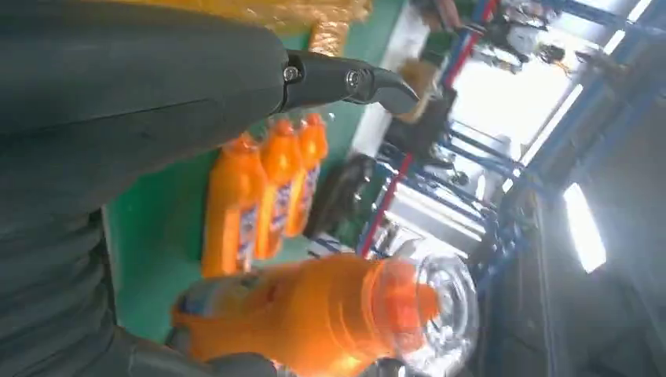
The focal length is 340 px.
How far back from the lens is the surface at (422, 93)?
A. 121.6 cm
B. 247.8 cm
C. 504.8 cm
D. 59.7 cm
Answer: A
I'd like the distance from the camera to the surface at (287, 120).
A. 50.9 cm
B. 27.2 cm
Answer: A
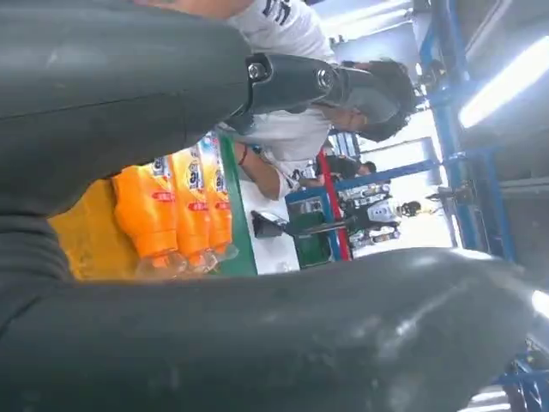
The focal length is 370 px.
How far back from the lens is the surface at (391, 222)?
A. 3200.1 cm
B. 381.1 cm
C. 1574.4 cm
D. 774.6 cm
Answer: B
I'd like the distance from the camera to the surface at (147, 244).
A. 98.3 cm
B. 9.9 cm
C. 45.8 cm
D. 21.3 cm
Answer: C
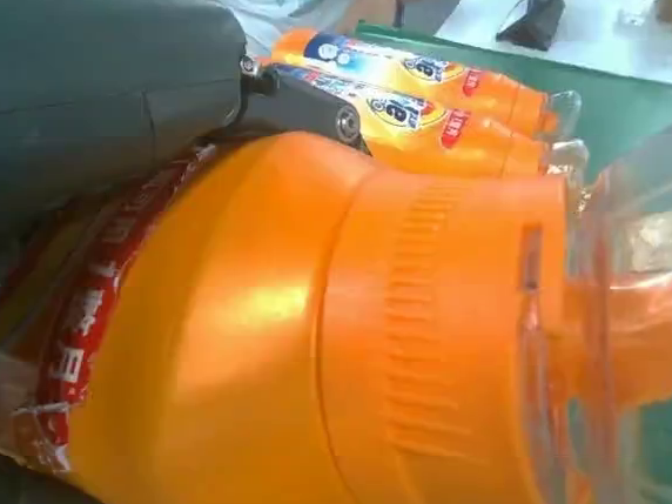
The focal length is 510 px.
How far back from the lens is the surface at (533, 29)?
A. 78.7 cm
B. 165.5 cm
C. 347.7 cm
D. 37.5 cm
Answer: A
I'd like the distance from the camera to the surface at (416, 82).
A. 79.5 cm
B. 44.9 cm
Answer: B
